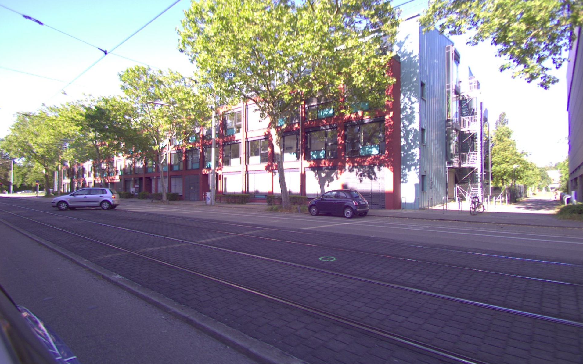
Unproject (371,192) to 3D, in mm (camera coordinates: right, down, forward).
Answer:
(5581, 739, 21322)

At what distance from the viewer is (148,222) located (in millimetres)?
12856

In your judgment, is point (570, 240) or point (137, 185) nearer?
point (570, 240)

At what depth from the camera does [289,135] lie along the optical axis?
26.5 meters

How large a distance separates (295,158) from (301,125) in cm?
284

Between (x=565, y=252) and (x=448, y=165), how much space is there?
20511mm

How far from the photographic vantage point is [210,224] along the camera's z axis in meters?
11.6

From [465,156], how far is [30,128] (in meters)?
65.7

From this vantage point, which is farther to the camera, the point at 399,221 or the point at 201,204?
the point at 201,204

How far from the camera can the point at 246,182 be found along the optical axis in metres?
30.2

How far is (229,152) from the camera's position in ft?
125

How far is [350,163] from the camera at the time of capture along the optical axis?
22424 millimetres

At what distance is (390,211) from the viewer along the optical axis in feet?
63.3

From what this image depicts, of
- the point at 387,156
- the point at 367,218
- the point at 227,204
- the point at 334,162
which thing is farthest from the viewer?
the point at 227,204

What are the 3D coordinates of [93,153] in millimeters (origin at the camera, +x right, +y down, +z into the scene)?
(-29307, -4166, 44659)

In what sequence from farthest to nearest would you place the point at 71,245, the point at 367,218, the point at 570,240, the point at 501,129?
the point at 501,129 > the point at 367,218 > the point at 570,240 > the point at 71,245

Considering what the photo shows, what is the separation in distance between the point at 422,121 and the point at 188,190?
27.0m

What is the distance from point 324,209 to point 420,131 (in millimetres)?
9437

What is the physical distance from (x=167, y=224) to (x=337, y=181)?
14158 mm

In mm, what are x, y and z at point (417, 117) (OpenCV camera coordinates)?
(8545, -4267, 20772)

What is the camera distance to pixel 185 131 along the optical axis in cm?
3289

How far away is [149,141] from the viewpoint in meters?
33.8

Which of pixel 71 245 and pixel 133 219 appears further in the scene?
pixel 133 219
